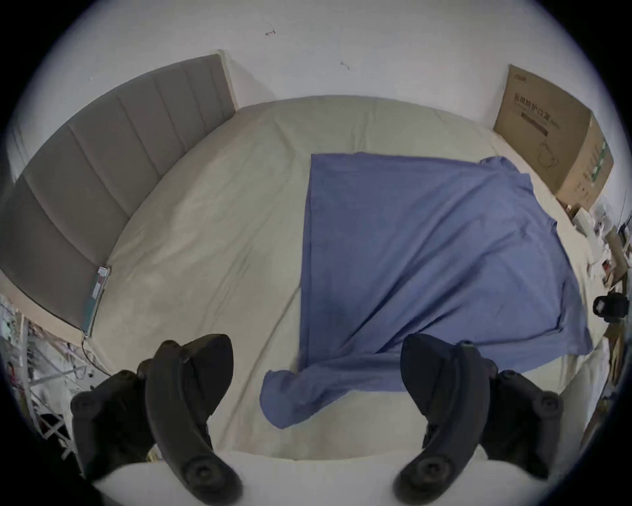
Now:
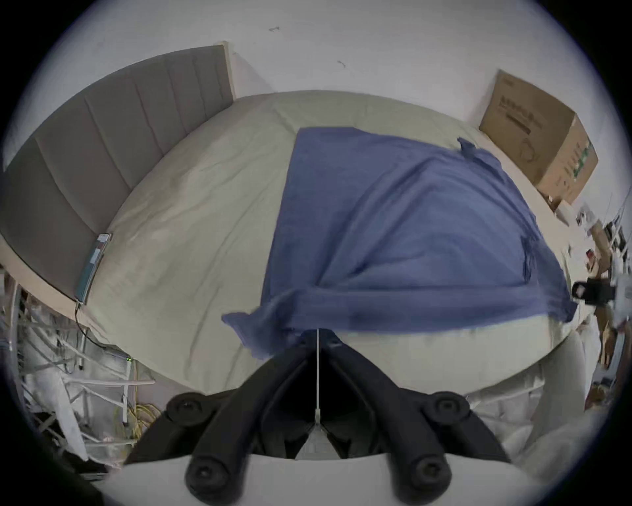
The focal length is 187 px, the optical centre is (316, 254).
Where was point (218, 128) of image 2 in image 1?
[216, 146]
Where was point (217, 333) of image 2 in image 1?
hidden
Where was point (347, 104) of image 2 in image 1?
[354, 112]
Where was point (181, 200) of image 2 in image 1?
[174, 238]
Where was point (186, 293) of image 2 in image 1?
hidden
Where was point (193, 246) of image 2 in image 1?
[185, 299]
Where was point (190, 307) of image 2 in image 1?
hidden
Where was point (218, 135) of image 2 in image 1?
[215, 155]
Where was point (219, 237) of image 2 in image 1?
[209, 291]
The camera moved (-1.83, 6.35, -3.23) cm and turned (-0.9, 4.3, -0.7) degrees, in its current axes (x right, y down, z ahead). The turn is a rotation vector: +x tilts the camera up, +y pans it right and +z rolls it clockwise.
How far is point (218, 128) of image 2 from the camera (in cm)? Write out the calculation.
Match in image 1: (216, 146)
Lens distortion: too large to triangulate
Depth ≈ 46.3 cm
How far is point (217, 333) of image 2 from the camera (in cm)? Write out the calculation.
Match in image 1: hidden, so can't triangulate
Depth ≈ 16.4 cm
